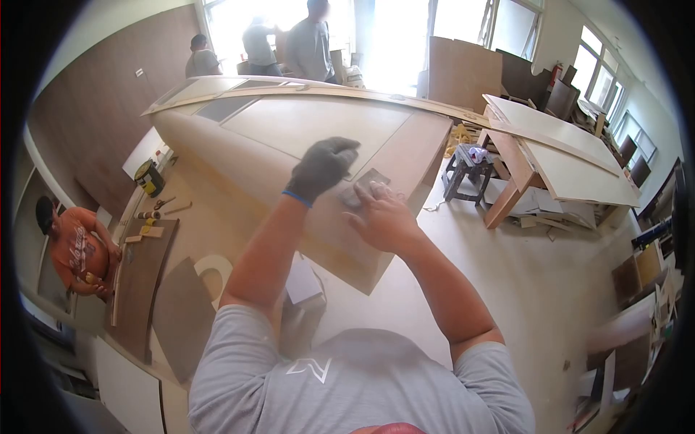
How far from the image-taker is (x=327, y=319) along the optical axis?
4.531 ft

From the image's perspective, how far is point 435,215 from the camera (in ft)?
5.889

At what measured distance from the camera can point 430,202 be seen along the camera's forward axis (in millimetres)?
1808

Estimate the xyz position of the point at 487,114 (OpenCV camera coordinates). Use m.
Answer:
(1.115, -0.862, 1.426)

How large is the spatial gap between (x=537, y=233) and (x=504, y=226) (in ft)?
1.776

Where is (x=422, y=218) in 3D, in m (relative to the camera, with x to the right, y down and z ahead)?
(0.592, -0.006, 1.801)

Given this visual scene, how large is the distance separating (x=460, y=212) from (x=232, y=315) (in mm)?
1878

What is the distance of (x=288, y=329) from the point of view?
4.427 feet

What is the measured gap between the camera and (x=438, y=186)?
6.243 feet

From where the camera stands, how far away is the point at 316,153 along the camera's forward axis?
347 mm

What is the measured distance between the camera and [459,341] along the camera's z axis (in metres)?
0.322

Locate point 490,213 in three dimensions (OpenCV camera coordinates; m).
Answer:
(1.214, -0.047, 1.675)

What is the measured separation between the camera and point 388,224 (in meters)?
0.363

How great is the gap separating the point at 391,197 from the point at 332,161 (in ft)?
0.426

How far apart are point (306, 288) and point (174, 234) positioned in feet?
2.596

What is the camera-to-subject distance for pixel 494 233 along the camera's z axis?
172.1 cm

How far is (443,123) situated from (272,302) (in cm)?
68.0
